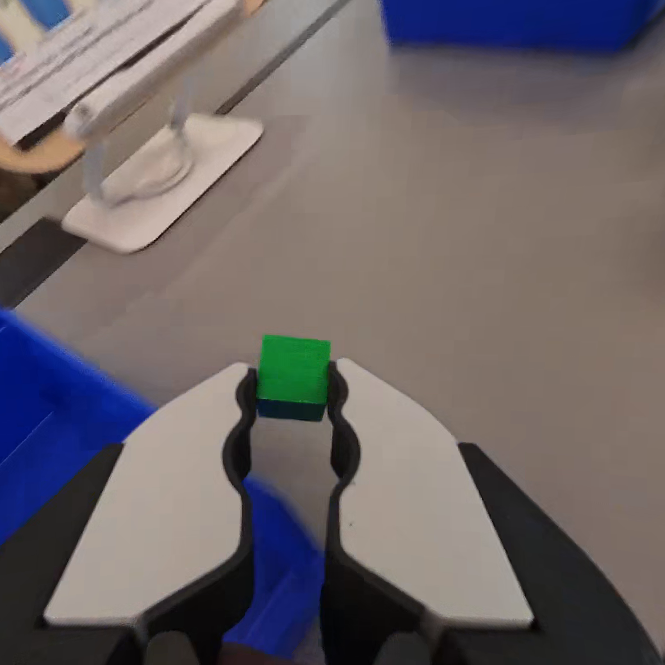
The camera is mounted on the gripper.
camera-to-surface at (x=40, y=301) distance - 18 inches.
camera-to-tabletop seen at (x=483, y=240) distance - 15 inches.
camera-to-small green cube seen at (x=292, y=373) distance - 5 inches.
camera-to-surface at (x=50, y=240) distance - 21 inches.
camera-to-surface at (x=430, y=30) distance - 23 inches.
camera-to-surface at (x=440, y=335) distance - 13 inches.
the surface at (x=322, y=75) observed depth - 25 inches.
